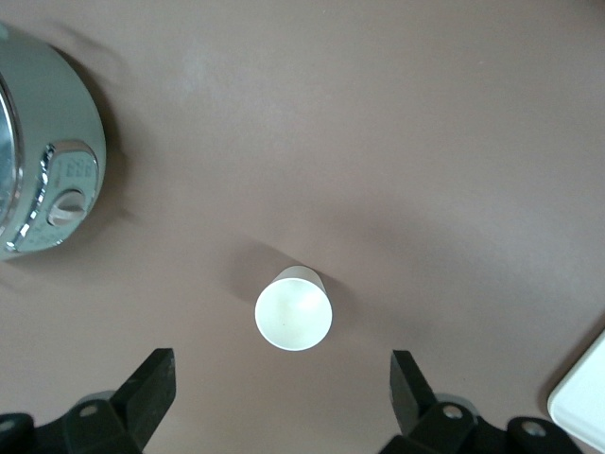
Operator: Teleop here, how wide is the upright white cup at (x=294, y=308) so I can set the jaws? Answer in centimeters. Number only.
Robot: 8.0
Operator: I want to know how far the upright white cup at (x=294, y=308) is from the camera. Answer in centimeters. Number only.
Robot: 37.2
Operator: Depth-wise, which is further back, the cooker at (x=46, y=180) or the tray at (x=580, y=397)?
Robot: tray
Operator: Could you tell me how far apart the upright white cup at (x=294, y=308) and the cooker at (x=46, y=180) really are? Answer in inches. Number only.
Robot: 10.0
